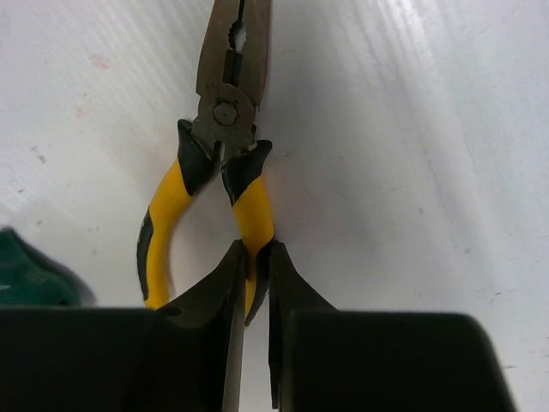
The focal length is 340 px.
The spot at pixel 234,373 lies at roughly 8.2 cm from the camera.
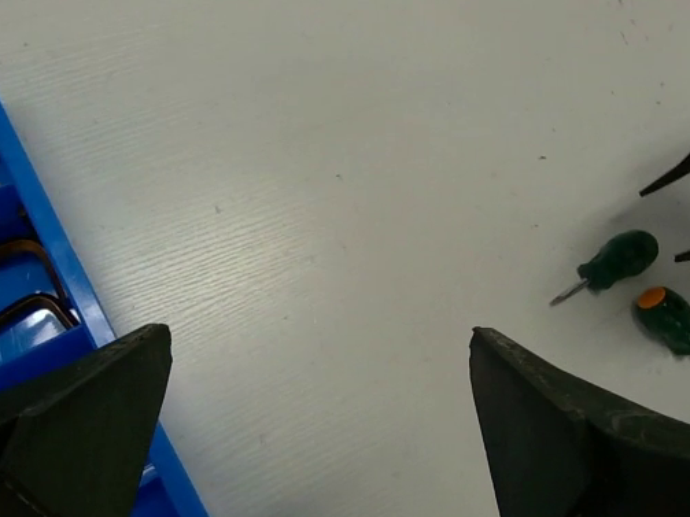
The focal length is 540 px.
The spot at pixel 137,213 lies at roughly 34.6 cm from the camera.
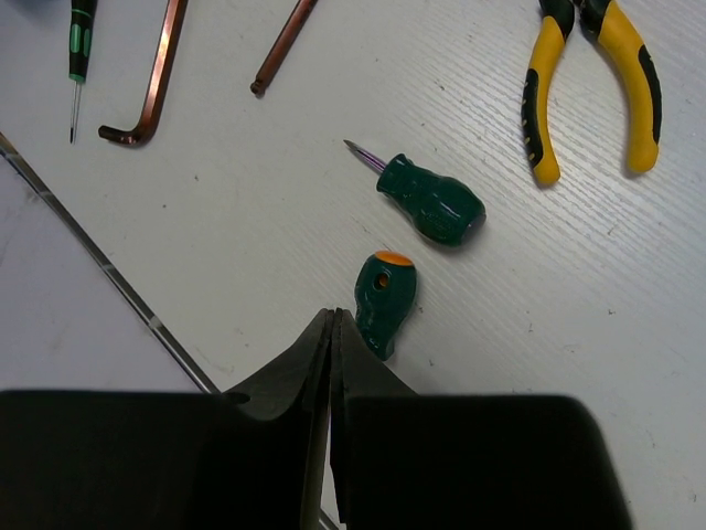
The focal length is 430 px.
The spot at pixel 396,419 lies at roughly 3.3 cm from the camera.
